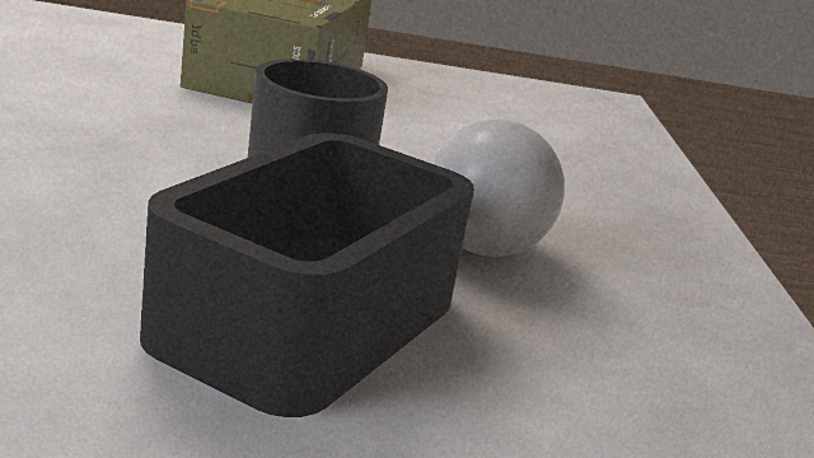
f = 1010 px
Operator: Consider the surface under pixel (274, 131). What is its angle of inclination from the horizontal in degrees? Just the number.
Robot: 90
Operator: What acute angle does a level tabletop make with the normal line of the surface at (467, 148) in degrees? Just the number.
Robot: 43
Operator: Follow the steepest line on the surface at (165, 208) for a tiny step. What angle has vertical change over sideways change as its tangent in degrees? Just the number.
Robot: 0
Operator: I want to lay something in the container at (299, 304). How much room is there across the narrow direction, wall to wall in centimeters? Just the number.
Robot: 6.4
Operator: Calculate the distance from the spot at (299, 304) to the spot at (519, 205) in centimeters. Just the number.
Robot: 15.8
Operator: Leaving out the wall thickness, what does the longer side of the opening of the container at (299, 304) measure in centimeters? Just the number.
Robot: 11.2
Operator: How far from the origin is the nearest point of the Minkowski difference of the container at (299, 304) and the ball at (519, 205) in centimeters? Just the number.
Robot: 2.2
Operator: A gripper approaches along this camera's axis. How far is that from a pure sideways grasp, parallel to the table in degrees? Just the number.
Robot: 24
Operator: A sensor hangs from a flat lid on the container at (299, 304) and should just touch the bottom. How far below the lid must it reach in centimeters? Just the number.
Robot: 4.8
